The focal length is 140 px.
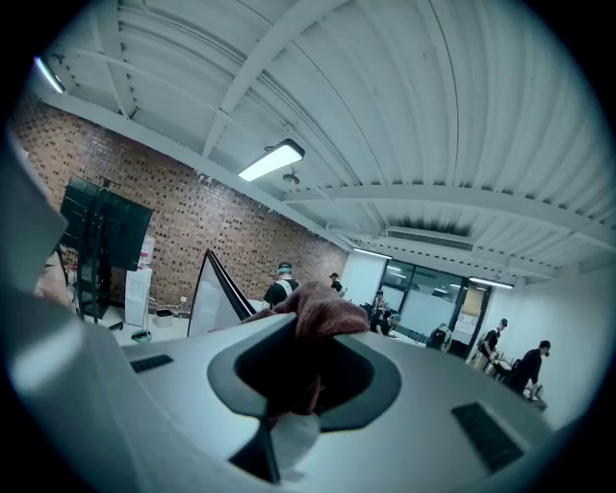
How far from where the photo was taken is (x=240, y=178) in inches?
88.00

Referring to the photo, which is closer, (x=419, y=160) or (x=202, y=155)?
(x=419, y=160)

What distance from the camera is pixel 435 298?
323.2 centimetres

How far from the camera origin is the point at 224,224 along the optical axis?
2252 mm

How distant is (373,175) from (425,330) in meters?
4.54

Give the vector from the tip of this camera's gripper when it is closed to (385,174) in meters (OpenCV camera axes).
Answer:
(0.864, -0.820, 1.254)

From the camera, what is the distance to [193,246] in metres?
1.97

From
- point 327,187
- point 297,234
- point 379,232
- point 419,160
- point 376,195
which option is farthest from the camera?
point 297,234

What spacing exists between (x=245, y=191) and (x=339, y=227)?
7.134ft

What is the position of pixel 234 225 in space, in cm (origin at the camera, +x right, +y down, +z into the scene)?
(-124.3, -35.0, 236.9)

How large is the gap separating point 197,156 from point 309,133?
1771 mm

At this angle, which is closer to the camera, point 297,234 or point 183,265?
point 183,265

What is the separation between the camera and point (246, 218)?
2494 mm

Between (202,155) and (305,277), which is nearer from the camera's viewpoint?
(202,155)

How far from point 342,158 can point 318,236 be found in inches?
102.05

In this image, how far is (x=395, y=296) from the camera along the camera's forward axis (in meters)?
4.03

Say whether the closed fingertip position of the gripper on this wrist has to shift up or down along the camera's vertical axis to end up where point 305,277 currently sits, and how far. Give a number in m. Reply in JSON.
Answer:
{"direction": "down", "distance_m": 0.812}

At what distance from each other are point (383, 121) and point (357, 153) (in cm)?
44.4

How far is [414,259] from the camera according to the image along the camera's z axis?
3744 mm

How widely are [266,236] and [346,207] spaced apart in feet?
5.40

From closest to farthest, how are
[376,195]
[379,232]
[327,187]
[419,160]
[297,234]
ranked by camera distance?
[419,160], [376,195], [327,187], [379,232], [297,234]

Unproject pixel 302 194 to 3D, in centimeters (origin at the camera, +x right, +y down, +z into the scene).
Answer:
(-5.7, -93.0, 252.0)

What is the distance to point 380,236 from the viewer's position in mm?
2578

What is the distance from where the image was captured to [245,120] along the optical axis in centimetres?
115.9

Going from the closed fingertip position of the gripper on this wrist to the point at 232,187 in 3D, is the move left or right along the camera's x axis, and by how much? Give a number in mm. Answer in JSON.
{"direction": "left", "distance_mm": 1219}

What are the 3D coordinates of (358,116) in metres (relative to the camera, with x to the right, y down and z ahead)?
(0.393, -0.962, 0.837)

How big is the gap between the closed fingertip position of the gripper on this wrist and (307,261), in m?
3.71
